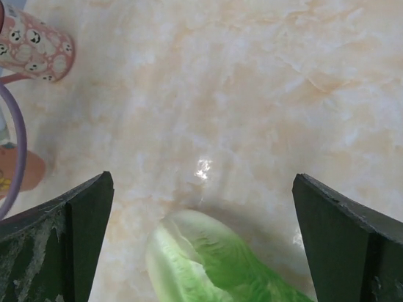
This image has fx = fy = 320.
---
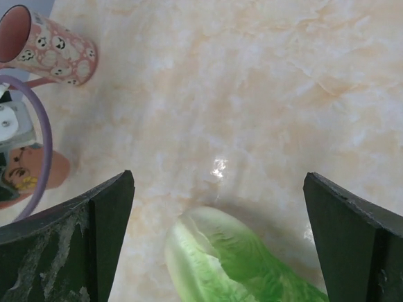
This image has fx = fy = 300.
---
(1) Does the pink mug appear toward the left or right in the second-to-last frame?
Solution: left
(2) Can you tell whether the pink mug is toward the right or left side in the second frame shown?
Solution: left
